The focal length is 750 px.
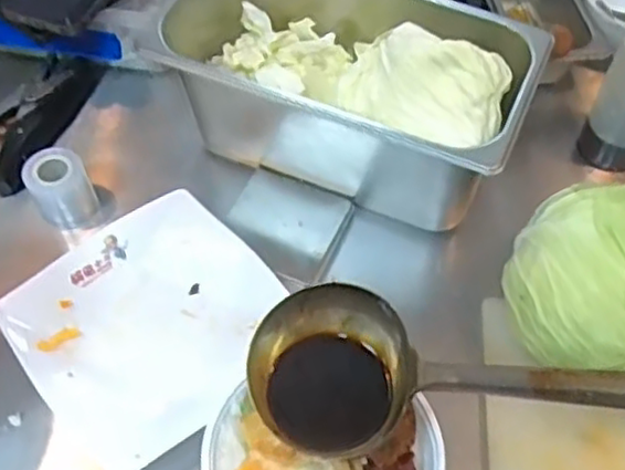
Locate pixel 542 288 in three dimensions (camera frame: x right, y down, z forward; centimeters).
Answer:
(17.7, 4.1, 56.2)

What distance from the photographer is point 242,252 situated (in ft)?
2.189

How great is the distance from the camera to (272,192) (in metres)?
0.715

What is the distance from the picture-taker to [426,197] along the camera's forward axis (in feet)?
2.254

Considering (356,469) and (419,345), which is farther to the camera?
(419,345)

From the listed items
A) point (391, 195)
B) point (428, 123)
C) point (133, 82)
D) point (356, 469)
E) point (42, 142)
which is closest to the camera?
point (356, 469)

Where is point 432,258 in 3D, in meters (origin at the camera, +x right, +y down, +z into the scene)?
(0.122, 0.024, 0.753)

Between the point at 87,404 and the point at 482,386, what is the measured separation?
34.7cm

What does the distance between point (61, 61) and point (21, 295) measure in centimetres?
29.9

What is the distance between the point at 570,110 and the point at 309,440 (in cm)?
45.6

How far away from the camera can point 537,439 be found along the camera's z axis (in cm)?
58.2

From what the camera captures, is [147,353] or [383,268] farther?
[383,268]

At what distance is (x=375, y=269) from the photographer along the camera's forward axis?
0.760 m

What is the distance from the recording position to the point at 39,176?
0.688 meters

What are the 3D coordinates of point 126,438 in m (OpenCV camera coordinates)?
(-0.152, 0.167, 0.621)

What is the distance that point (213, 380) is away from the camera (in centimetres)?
61.7

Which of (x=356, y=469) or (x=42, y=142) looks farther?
(x=42, y=142)

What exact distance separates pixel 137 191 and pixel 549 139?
0.471 meters

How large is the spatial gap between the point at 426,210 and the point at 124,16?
374mm

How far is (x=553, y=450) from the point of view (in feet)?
1.900

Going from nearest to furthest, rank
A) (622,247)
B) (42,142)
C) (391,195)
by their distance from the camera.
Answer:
1. (622,247)
2. (391,195)
3. (42,142)

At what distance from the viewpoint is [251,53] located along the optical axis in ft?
2.356

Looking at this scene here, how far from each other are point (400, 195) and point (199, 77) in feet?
0.683
